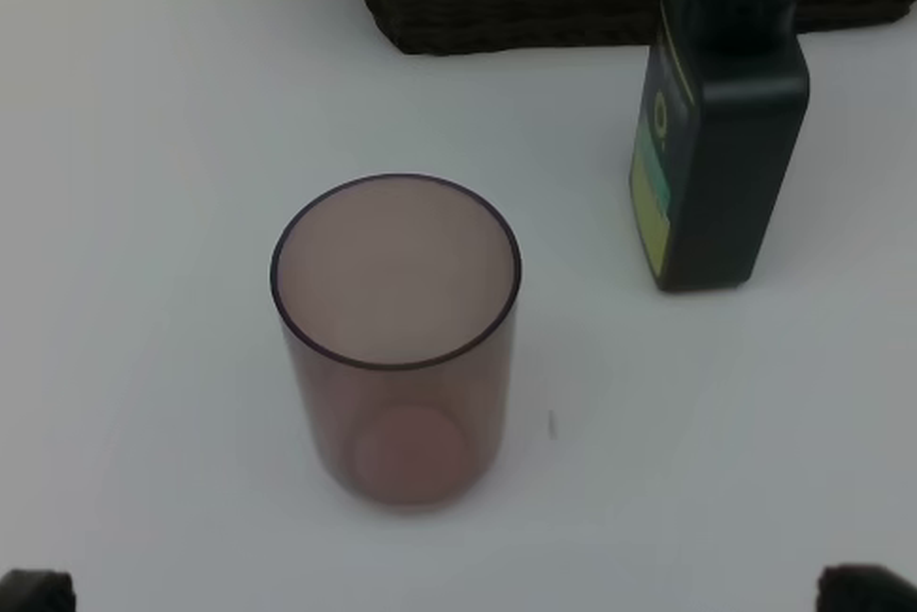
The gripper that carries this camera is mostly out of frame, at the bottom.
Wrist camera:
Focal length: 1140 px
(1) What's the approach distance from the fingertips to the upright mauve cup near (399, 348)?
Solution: 24.9 cm
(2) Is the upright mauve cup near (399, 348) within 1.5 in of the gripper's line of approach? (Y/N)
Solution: N
